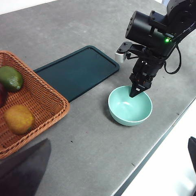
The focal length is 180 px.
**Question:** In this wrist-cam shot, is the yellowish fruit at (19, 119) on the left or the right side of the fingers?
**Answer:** left

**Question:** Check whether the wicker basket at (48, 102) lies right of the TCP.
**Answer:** no

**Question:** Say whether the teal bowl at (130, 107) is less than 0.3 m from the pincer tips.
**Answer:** no

